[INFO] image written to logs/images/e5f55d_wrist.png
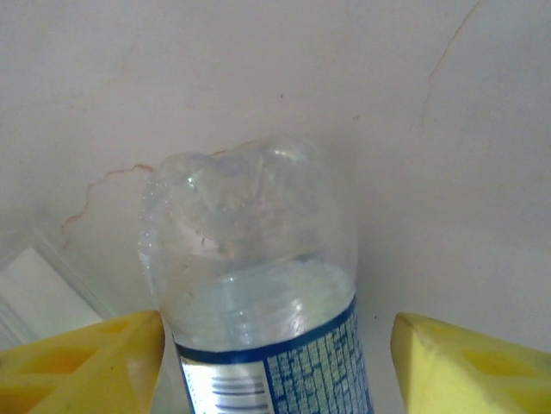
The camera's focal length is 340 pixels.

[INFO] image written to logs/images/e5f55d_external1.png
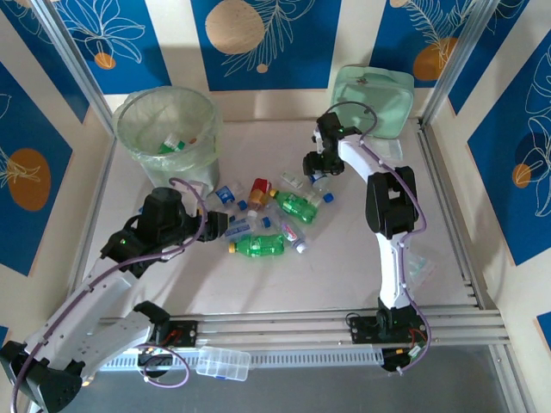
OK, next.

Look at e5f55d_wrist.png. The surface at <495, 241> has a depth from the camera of 0.12 m.
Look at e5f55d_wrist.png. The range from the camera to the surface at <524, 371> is 0.07 m.
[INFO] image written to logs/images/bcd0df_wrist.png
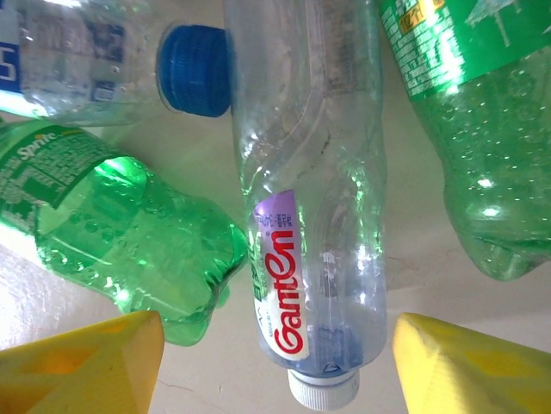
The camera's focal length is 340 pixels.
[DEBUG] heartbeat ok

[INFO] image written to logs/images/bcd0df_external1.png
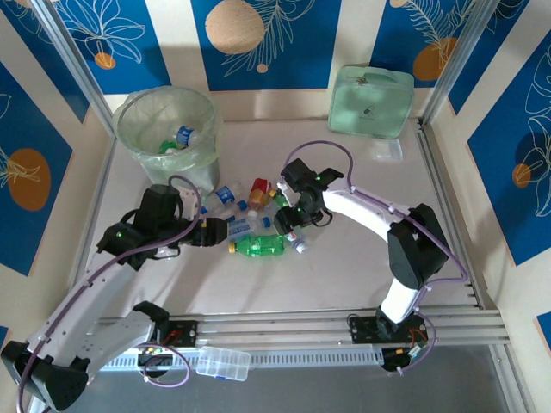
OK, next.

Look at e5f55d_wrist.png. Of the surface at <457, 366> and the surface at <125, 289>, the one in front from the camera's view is the surface at <457, 366>.
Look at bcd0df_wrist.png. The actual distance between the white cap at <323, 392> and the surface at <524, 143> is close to 0.12 m.
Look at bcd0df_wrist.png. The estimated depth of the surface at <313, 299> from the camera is 0.12 m.
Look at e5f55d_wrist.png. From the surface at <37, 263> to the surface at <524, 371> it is 0.17 m.
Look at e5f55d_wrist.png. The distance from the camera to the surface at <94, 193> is 0.14 m.
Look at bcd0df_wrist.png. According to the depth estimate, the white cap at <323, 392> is 0.14 m from the camera.
